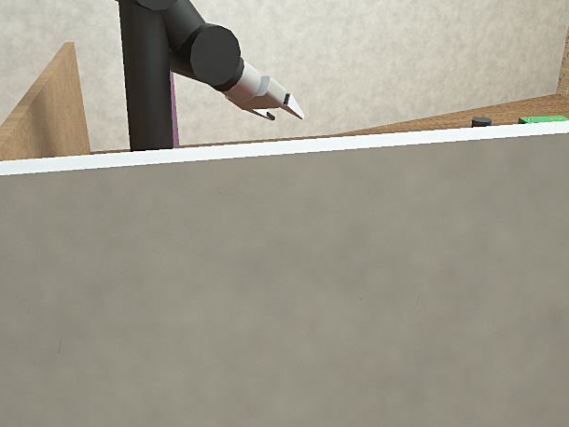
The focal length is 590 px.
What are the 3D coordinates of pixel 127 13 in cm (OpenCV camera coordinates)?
(-22.8, -29.0, 86.3)

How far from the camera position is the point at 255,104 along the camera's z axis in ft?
3.47

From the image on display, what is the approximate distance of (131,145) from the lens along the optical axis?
37.63 inches

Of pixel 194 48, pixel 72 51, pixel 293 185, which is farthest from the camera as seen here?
pixel 72 51

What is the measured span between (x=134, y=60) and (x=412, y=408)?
2.243ft

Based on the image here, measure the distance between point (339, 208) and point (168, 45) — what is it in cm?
67.9

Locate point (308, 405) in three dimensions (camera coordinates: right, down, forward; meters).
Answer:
(0.015, 0.120, 0.373)

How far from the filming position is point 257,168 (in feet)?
0.98

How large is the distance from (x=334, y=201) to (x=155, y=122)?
667 mm

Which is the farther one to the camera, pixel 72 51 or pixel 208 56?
pixel 72 51

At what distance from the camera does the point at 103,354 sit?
32.7 centimetres

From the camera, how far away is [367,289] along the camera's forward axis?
13.56 inches

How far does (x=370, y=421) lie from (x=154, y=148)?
657mm

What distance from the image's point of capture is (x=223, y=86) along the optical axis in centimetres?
98.1

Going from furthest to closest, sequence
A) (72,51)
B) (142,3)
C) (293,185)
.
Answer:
(72,51)
(142,3)
(293,185)

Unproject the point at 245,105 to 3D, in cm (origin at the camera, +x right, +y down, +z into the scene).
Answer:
(-7.0, -19.5, 107.5)

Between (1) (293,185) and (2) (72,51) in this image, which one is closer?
(1) (293,185)

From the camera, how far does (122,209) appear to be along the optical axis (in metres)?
0.29

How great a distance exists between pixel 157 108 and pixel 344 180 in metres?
0.67

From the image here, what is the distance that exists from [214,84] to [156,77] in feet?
0.29

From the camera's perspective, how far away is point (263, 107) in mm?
1061

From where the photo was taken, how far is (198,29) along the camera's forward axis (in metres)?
0.90
